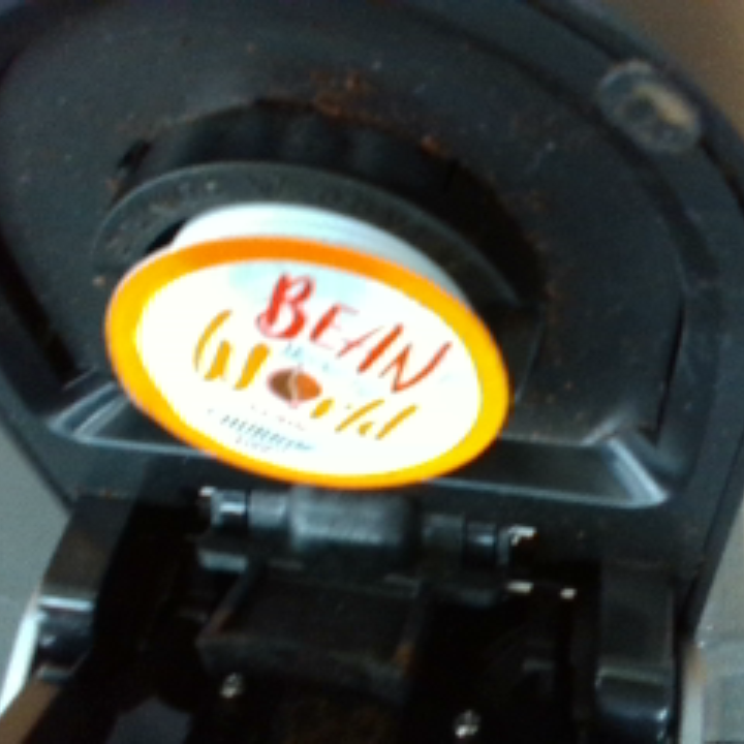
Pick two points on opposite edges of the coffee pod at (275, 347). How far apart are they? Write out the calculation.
Physical size ≈ 5.0 cm
Endpoints: (115, 292), (499, 425)
Size in the image = √((499 − 115)² + (425 − 292)²) = 406 px
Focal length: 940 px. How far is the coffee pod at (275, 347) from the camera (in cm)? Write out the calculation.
Depth = focal length × physical size / size in the image = 940 × 5.0 / 406 = 11.6 cm
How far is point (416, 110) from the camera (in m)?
0.103
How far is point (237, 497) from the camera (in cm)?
16.4
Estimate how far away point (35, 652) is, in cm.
16.7
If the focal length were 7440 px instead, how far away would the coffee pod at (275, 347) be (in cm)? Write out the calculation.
Depth = focal length × physical size / size in the image = 7440 × 5.0 / 406 = 91.6 cm
